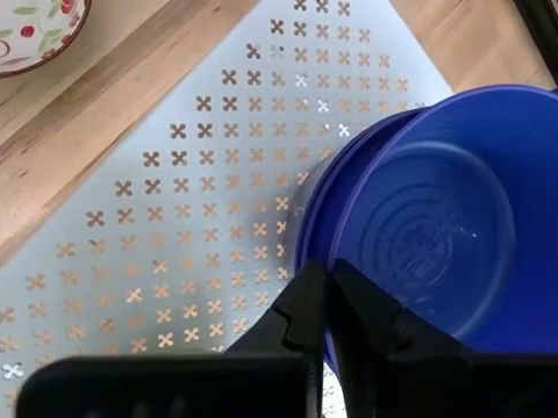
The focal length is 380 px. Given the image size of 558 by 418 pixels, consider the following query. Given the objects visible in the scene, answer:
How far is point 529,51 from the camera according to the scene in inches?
16.06

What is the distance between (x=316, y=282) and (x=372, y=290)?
0.013 meters

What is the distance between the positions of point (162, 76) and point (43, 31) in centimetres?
7.6

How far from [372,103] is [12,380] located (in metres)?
0.198

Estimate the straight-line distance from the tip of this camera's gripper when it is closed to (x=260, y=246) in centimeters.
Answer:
7.3

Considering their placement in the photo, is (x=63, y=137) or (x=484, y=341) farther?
(x=63, y=137)

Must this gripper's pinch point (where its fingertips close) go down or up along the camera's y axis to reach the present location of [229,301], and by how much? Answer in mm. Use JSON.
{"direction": "down", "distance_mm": 24}

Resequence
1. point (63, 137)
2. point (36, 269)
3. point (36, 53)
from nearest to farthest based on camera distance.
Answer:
point (36, 269)
point (36, 53)
point (63, 137)

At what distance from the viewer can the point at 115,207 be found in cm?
15.3

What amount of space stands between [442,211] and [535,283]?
4.9 centimetres

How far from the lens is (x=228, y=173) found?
0.169 m

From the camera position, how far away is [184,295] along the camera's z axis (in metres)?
0.167

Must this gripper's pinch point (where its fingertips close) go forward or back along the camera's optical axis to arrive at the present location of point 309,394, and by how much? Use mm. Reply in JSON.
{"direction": "back", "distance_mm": 73}

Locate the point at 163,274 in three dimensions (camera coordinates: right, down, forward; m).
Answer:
(-0.050, 0.028, 0.163)

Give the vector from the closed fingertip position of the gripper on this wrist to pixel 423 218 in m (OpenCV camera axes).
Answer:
(0.045, -0.015, 0.042)

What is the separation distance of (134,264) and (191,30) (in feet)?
0.664

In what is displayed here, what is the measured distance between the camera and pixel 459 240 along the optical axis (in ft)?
0.512

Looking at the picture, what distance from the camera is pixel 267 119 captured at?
0.566ft

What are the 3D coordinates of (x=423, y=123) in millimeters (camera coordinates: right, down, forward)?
(51, -30, 131)

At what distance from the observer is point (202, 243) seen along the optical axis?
0.551 ft

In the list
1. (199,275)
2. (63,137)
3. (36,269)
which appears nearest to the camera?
(36,269)

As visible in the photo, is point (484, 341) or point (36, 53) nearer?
point (484, 341)

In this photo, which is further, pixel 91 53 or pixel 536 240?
pixel 91 53

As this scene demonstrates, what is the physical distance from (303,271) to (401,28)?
0.157 m

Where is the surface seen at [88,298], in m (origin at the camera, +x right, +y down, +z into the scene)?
(-0.077, 0.036, 0.154)

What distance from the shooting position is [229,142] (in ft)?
0.549

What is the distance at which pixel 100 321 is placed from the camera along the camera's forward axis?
0.156 m
